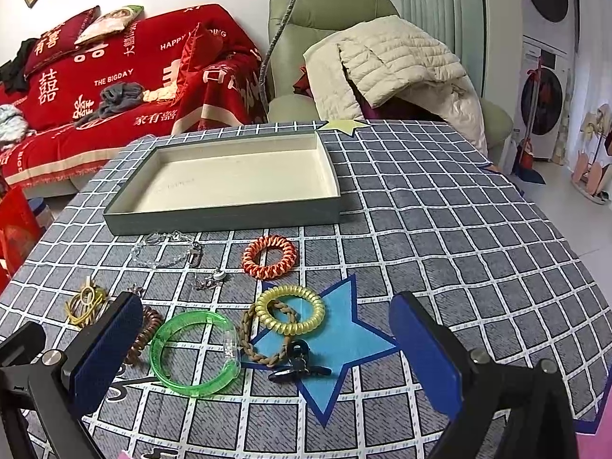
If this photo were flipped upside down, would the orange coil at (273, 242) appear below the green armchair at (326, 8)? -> no
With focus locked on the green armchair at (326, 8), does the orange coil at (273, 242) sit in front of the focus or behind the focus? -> in front of the focus
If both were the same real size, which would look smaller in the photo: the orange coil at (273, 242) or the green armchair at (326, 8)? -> the green armchair
